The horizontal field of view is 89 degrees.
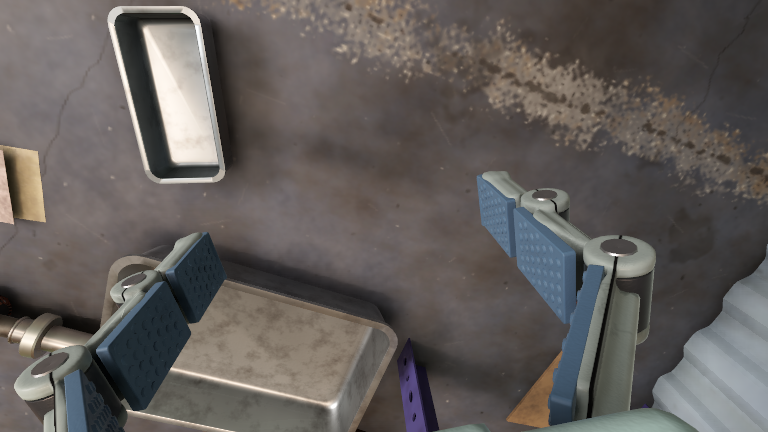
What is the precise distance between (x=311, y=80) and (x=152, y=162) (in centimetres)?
15.2

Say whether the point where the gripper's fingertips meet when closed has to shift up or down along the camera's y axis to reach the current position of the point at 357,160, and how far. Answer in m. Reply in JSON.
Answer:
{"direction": "up", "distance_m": 0.061}

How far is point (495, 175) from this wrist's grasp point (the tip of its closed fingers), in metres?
0.067

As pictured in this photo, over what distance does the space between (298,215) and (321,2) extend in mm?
191

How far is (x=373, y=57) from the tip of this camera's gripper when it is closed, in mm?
224

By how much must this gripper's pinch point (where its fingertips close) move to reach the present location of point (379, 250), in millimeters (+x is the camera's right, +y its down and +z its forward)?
(11, 28, 242)

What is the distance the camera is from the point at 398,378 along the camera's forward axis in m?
0.480

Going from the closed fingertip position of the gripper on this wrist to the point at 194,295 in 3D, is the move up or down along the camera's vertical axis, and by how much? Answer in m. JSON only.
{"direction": "down", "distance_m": 0.023}

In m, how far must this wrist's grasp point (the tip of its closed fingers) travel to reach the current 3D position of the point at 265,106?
0.227

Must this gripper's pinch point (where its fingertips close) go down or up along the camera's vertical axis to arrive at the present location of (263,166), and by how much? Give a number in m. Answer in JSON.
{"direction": "up", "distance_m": 0.055}

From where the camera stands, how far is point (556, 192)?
13.7 cm

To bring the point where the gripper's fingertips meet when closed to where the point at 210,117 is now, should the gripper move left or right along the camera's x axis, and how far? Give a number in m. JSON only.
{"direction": "left", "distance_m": 0.125}

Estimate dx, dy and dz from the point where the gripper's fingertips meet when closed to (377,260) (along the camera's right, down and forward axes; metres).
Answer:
(0.009, 0.039, 0.246)

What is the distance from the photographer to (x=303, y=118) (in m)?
0.355

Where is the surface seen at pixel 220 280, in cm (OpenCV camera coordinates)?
(-7.3, 2.9, 17.5)

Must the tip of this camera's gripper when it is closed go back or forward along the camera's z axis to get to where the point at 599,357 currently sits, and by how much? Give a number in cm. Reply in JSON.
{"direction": "back", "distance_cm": 9.7}

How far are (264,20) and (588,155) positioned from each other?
32.3cm

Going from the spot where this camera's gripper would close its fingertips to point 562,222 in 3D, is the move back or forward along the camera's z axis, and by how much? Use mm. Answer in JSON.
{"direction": "back", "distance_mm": 48}

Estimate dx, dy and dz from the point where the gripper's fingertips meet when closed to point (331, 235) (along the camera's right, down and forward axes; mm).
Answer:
(-38, 12, 232)

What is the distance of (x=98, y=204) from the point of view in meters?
0.372
